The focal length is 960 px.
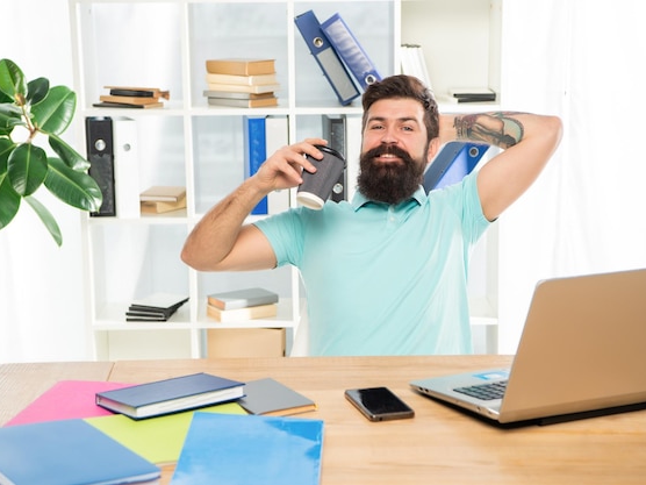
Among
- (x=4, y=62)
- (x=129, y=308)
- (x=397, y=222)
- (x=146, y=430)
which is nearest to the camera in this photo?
(x=146, y=430)

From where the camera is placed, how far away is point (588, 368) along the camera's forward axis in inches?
60.5

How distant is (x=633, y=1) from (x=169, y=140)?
6.35ft

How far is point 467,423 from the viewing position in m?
1.57

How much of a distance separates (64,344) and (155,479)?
2.90 m

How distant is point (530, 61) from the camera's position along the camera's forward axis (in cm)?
383

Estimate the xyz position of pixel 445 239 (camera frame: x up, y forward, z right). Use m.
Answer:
(0.01, 2.46, 0.31)

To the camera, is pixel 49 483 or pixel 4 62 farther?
pixel 4 62

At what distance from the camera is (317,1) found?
12.1 ft

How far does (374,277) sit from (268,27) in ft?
5.95

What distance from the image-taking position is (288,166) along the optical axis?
2130mm

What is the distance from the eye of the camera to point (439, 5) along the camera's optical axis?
3.77m

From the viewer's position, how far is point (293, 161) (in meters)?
2.12

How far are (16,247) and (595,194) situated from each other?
7.72ft

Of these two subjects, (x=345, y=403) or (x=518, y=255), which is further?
(x=518, y=255)

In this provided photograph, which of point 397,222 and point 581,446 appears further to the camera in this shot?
point 397,222

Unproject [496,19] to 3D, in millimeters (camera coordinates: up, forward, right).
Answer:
(835, 3609, 650)

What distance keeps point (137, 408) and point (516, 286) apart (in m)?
2.64

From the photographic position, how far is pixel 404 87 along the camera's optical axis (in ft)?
8.32

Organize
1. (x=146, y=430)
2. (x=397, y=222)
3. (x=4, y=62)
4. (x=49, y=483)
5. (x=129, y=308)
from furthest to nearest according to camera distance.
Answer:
(x=129, y=308), (x=4, y=62), (x=397, y=222), (x=146, y=430), (x=49, y=483)

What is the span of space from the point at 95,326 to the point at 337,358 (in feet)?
6.47

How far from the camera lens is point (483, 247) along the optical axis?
4.06 m

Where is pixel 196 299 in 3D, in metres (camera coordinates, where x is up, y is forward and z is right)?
(-0.22, 3.71, -0.49)
